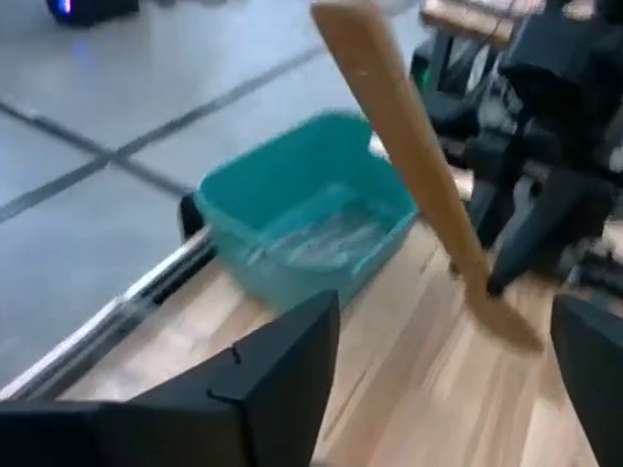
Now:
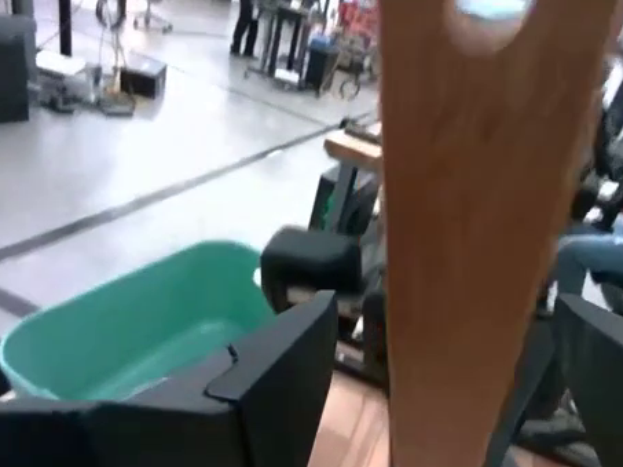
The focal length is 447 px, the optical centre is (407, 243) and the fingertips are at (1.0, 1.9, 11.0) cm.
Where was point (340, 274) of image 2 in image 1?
[458, 123]
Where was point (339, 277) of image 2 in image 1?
[457, 125]
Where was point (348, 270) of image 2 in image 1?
[464, 121]
